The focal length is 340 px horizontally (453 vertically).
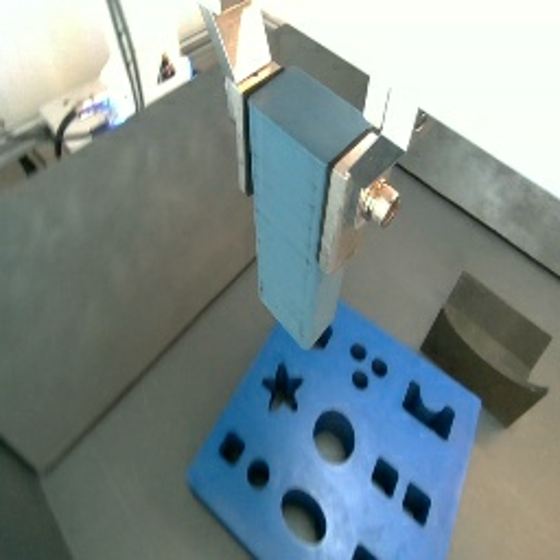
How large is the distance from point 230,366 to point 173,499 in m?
0.130

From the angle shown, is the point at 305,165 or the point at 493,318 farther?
the point at 493,318

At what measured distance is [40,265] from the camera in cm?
36.3

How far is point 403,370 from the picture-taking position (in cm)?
38.4

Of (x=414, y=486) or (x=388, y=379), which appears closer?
(x=414, y=486)

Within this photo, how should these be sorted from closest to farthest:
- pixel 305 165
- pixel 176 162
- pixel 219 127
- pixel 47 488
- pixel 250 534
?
pixel 305 165 < pixel 250 534 < pixel 47 488 < pixel 176 162 < pixel 219 127

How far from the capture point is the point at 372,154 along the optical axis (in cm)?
10.8

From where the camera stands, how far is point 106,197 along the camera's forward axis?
0.399 metres

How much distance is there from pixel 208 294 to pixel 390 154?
0.393 m

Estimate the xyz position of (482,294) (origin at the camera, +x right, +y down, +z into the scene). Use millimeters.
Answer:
(283, 12, 460)

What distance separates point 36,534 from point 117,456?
0.280 ft

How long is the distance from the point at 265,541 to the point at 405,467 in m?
0.146

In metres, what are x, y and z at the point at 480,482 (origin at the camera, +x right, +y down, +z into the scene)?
(0.229, 0.166, 0.375)

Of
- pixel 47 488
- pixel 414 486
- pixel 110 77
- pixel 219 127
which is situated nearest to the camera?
pixel 414 486

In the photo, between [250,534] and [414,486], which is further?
[414,486]

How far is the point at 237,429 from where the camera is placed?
0.350m

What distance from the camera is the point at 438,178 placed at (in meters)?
0.596

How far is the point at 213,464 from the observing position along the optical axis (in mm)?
333

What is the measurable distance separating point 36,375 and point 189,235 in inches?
8.23

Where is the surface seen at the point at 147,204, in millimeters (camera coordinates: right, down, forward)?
(-157, -73, 426)

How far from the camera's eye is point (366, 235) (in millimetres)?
551

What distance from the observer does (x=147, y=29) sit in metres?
0.516

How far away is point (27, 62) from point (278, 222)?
2.751 feet
